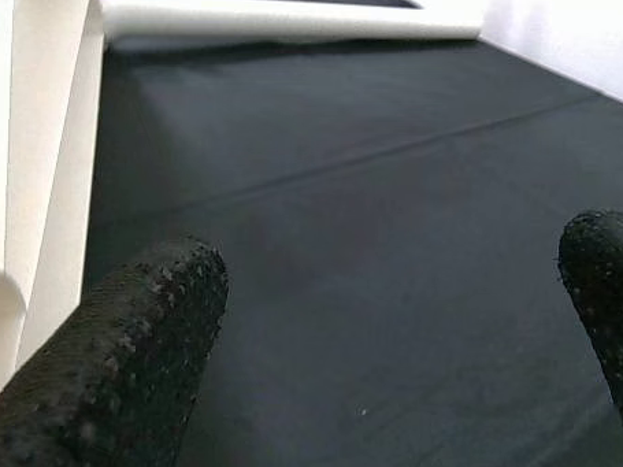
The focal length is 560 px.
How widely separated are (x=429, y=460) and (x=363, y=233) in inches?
5.13

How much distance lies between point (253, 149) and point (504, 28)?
0.40m

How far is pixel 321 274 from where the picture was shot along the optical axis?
0.26 meters

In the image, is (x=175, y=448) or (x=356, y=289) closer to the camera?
(x=175, y=448)

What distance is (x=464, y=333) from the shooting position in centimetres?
23.3

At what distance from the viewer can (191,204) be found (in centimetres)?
30.4

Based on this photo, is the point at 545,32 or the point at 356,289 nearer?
the point at 356,289

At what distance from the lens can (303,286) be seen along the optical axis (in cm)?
25.5

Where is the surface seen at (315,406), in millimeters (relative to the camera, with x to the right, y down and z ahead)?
(2, 61, 202)

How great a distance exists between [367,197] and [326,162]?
0.153 ft

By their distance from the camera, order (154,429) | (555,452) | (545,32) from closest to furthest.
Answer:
(154,429)
(555,452)
(545,32)

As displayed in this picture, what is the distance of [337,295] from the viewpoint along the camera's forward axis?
25.1cm

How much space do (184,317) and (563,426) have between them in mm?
167

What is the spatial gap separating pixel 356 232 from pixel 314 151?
0.09 meters

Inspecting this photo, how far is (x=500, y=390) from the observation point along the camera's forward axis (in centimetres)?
20.8

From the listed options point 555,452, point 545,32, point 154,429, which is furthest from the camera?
point 545,32

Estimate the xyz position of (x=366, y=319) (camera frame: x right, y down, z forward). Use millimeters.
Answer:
(24, 37, 238)

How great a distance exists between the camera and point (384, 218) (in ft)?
0.99

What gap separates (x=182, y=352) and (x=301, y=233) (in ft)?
0.68

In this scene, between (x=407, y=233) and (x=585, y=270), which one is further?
(x=407, y=233)

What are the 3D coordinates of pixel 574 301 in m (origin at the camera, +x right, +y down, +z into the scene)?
(0.046, 0.012, 0.095)

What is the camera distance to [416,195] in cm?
32.4

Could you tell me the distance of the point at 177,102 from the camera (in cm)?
41.4
